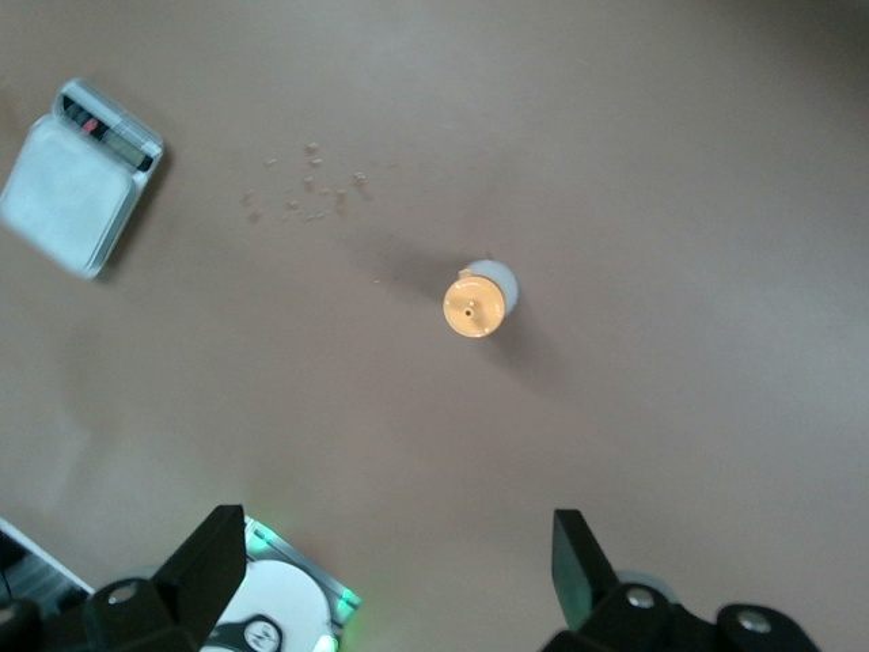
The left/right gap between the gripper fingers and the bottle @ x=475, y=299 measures 4.6cm right.
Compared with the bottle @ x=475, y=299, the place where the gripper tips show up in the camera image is lower.
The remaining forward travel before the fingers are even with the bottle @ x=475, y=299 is 29.3cm.
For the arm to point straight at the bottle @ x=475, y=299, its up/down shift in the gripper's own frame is 5.1cm up.
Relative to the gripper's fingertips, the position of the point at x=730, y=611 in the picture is lower.
